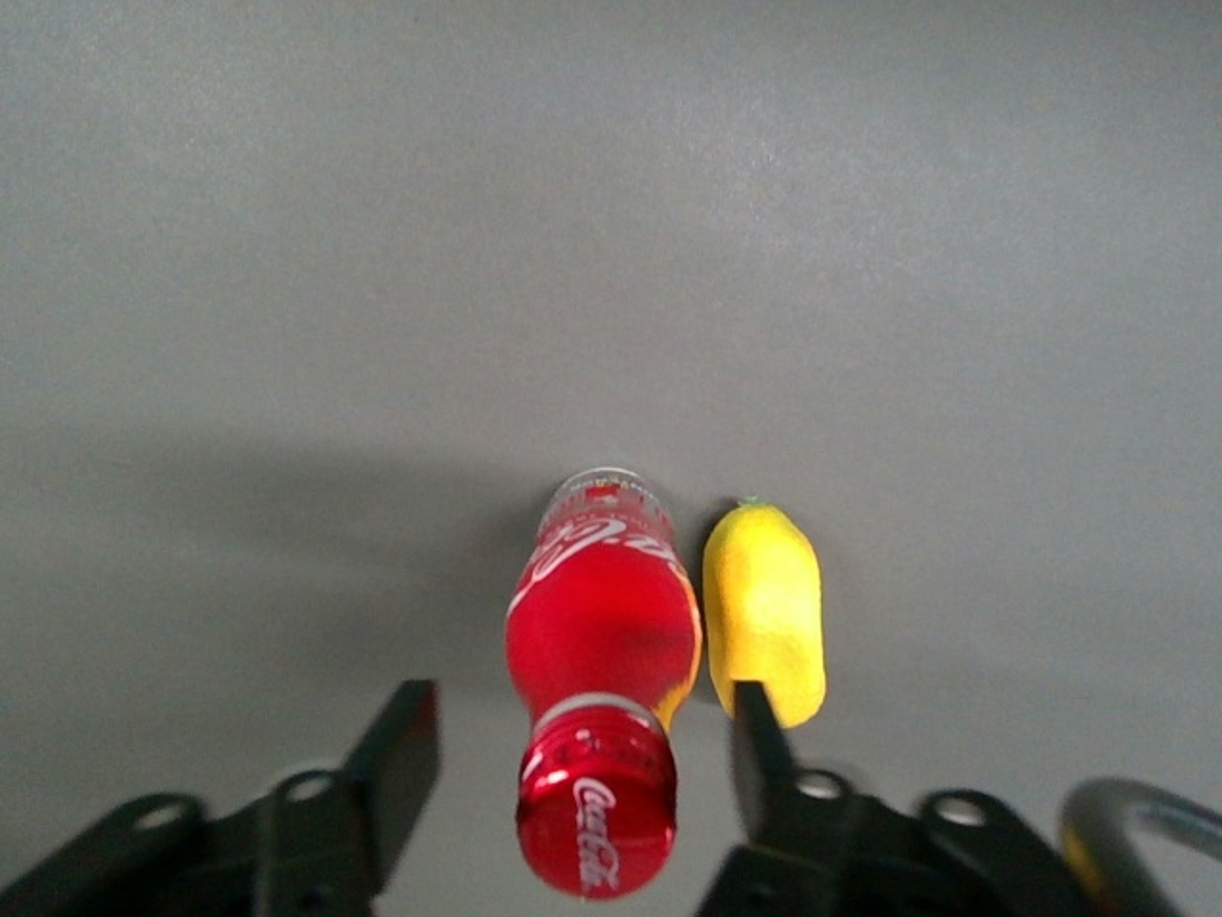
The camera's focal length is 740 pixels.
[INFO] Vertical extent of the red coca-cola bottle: 179 mm
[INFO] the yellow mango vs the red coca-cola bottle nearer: the red coca-cola bottle
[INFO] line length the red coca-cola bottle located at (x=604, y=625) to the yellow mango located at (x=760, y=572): 102 mm
